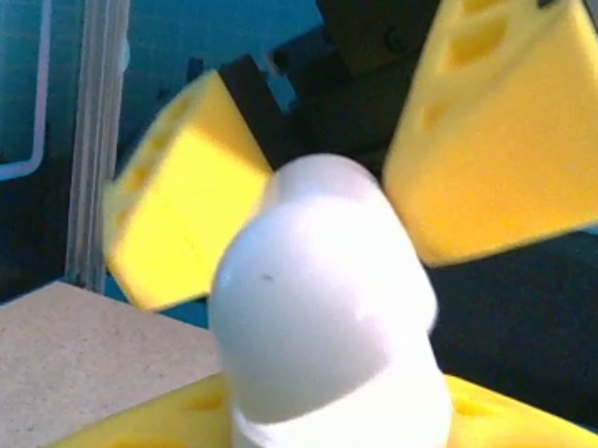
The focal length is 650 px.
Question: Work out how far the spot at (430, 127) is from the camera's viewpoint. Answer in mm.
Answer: Approx. 88 millimeters

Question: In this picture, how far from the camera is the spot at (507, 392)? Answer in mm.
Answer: Approx. 716 millimeters

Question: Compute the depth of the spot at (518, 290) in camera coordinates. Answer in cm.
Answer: Approx. 68.9 centimeters

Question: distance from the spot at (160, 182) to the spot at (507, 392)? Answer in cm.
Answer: Approx. 65.6 centimeters

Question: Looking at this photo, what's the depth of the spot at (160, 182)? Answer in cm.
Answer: Approx. 14.7 centimeters

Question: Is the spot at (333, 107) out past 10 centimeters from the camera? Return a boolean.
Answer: True

